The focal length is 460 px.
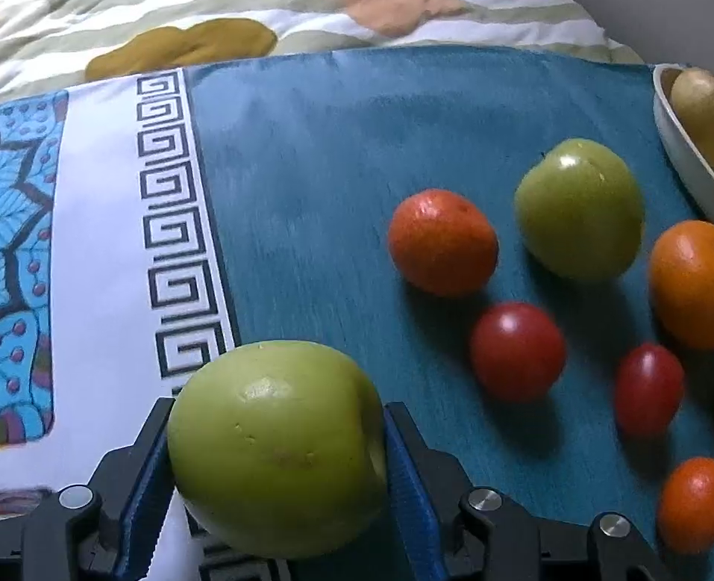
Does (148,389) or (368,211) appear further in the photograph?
(368,211)

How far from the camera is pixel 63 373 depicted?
122 mm

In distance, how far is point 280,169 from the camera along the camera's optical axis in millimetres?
180

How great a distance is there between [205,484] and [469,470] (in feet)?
0.28

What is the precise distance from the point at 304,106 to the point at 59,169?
0.12 metres

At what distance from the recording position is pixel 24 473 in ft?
0.34

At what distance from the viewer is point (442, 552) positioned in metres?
0.07

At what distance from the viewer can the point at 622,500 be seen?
0.441 ft

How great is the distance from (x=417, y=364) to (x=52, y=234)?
5.58 inches

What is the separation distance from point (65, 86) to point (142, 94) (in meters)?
0.40

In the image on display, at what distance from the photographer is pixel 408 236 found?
0.461ft

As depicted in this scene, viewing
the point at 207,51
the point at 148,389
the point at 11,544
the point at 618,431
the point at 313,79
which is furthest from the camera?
the point at 207,51

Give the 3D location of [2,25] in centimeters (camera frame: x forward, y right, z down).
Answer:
(49.4, -56.5, -45.2)

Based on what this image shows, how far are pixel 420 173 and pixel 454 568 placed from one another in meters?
0.16

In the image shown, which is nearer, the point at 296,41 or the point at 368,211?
the point at 368,211

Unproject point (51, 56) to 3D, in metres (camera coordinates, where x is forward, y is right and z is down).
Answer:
(0.481, -0.418, -0.339)

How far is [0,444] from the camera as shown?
4.15 inches

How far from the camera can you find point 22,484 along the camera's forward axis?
0.335 feet

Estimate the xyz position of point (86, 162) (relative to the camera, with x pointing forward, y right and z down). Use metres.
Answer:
(0.165, -0.113, -0.055)

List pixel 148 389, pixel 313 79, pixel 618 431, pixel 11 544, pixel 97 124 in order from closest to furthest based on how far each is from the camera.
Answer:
1. pixel 11 544
2. pixel 148 389
3. pixel 618 431
4. pixel 97 124
5. pixel 313 79

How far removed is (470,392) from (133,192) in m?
0.14

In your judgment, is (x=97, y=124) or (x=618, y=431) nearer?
(x=618, y=431)

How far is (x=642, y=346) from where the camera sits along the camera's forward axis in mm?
147
